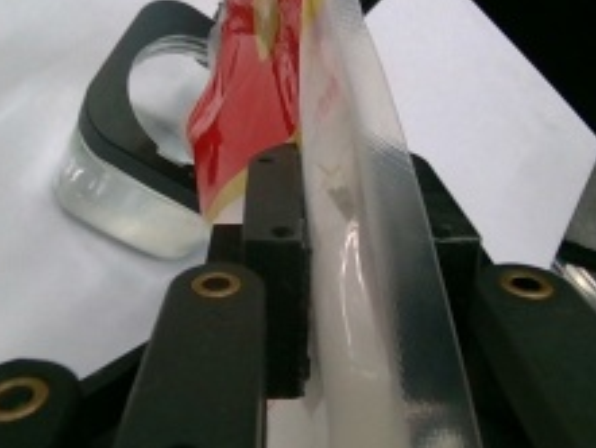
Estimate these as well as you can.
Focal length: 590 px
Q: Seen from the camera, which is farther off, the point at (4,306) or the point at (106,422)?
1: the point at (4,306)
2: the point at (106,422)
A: 1
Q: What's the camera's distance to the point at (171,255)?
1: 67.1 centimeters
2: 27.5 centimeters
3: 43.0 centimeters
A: 2
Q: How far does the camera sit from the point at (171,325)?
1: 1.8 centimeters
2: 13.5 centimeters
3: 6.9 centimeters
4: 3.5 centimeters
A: 3
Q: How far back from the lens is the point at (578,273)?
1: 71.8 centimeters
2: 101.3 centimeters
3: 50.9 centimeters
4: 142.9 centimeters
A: 4
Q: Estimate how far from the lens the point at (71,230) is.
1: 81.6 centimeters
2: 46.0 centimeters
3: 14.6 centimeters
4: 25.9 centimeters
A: 4
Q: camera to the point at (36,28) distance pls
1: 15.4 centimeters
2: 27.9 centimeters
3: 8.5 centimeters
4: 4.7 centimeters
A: 2
